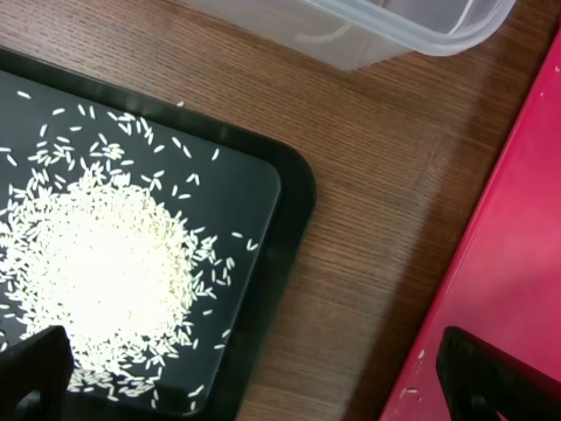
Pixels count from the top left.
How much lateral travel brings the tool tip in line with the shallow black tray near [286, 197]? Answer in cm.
Something like 1.7 cm right.
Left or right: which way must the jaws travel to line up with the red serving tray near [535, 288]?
Right, as far as I can tell.
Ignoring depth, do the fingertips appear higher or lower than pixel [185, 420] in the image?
The fingertips are higher in the image.
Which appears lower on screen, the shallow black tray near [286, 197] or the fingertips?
In the frame, the fingertips appear lower than the shallow black tray near [286, 197].
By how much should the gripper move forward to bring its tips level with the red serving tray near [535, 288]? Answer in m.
0.125 m more.
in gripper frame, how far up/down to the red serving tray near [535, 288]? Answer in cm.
The TCP, moving up or down in the end effector's frame to center on the red serving tray near [535, 288], needs to go 7.8 cm down.
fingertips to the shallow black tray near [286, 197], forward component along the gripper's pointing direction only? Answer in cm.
The shallow black tray near [286, 197] is 12.5 cm ahead.
